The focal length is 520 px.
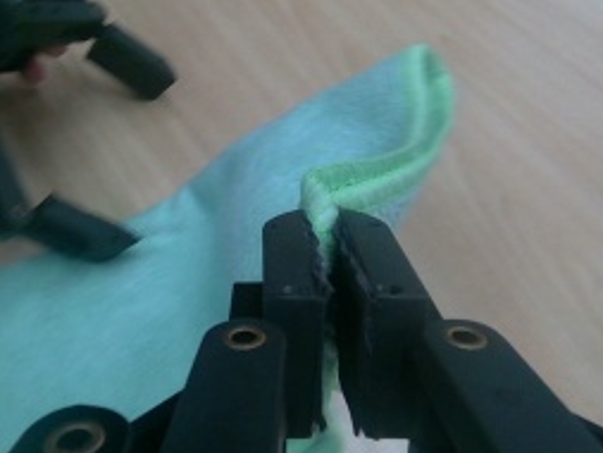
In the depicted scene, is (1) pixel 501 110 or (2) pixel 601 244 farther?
(1) pixel 501 110

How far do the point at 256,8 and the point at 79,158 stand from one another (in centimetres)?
14.4

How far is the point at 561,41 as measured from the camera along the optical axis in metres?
0.310

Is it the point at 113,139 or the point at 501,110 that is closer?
the point at 113,139

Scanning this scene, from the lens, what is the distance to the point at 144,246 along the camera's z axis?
21.8cm

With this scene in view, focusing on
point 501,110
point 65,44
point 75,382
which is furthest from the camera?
point 501,110

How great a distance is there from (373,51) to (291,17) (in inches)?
2.14

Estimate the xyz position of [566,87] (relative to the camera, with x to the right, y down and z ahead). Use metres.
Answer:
(0.145, -0.077, 0.290)

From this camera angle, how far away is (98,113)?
0.862 feet

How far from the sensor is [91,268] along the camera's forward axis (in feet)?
0.692

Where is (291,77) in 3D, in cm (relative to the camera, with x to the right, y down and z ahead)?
(-0.6, -8.1, 28.3)

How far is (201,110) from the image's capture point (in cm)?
26.7

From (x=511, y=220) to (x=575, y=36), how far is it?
0.482ft

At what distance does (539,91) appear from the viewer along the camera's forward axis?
0.288m

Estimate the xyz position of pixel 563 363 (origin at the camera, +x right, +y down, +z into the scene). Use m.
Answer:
(0.102, 0.054, 0.208)

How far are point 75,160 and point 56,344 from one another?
0.309 feet

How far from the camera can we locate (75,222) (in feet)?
0.641

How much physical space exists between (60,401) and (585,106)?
0.289m

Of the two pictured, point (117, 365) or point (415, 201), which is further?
point (415, 201)

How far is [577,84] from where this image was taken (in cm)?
29.2

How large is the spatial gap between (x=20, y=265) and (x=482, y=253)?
0.651 feet

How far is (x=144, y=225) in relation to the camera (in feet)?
0.737

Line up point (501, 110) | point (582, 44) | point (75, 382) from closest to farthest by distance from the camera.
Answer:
1. point (75, 382)
2. point (501, 110)
3. point (582, 44)
